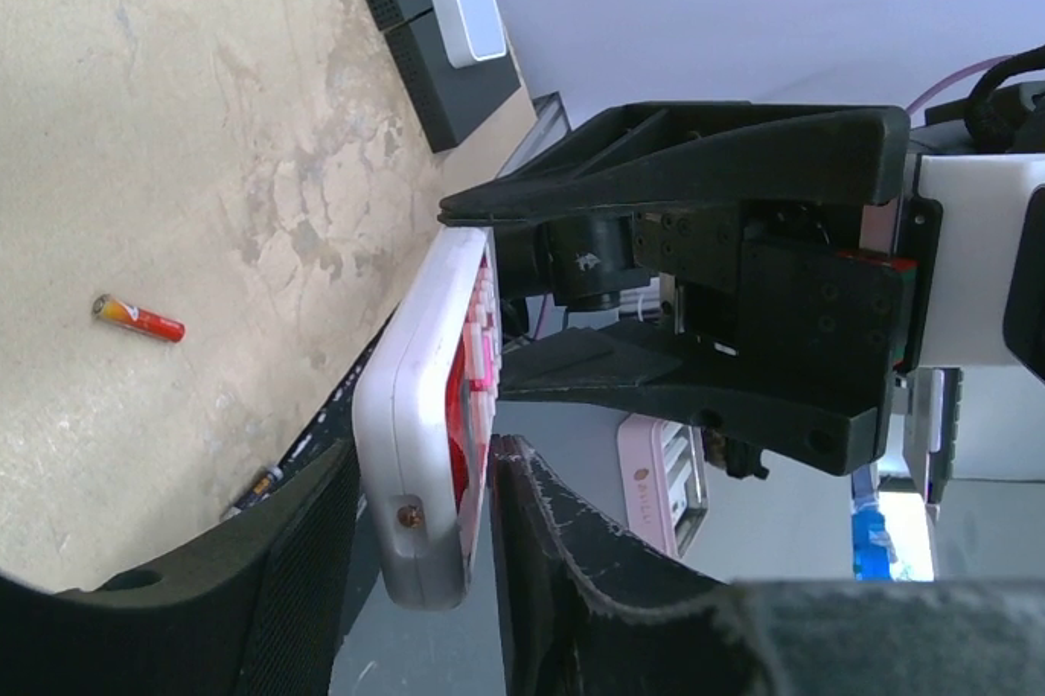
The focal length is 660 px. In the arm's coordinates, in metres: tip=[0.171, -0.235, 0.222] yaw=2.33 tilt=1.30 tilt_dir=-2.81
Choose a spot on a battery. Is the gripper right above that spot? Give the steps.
Battery: pixel (113, 311)
Where the gripper would land: (8, 460)
Gap right in the image: about 0.029 m
Gap up in the image: about 0.069 m
Image right, in the arm's axes = (cos(yaw), sin(yaw)) = (cos(2.33), sin(2.33)) = (-0.688, 0.725)
Image up, in the arm's axes = (-sin(yaw), cos(yaw)) = (-0.725, -0.688)
Move = gap right * image right + gap up * image up = 0.029 * (-0.688, 0.725) + 0.069 * (-0.725, -0.688) = (-0.070, -0.026) m
Target = tip + move = (0.171, -0.235) + (-0.070, -0.026) = (0.101, -0.261) m
Distance to move = sqrt((-0.070)^2 + (-0.026)^2) = 0.075 m
Lined up (within 0.02 m)? 0.075 >= 0.02, so no
